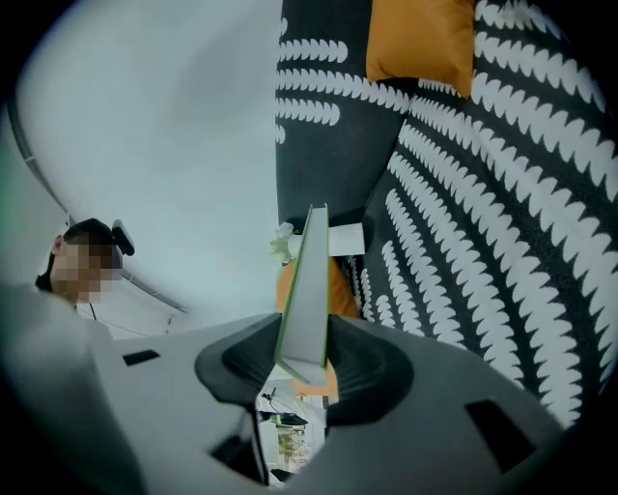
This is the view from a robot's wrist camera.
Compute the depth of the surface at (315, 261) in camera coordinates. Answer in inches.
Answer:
About 5.4 in.
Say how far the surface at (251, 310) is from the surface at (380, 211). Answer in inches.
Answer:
roughly 81.3 in
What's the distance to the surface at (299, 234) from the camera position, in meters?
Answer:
I'd say 0.527 m.
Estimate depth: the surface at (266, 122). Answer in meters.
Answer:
Its depth is about 0.330 m.
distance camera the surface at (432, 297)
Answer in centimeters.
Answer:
The depth is 17.6 cm.
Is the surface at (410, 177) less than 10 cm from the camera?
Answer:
No
